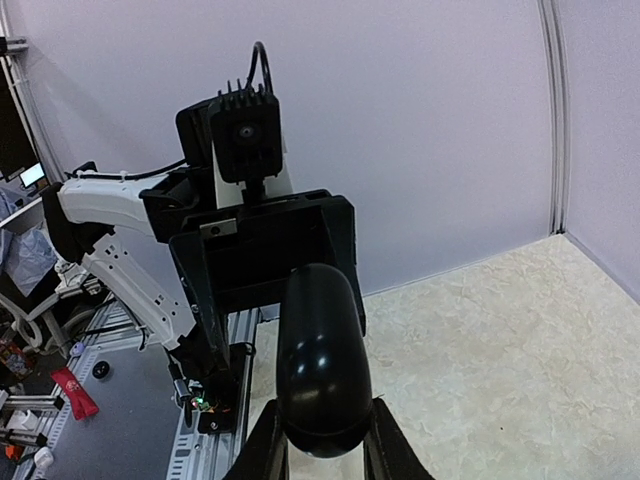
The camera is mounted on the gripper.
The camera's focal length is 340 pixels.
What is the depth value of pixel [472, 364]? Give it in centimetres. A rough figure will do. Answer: 46
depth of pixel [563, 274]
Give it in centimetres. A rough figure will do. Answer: 54
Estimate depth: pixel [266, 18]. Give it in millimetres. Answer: 463
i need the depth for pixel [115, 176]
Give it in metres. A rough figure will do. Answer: 0.36
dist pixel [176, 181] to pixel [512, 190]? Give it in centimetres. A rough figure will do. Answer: 64
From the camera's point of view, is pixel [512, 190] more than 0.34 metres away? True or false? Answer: True
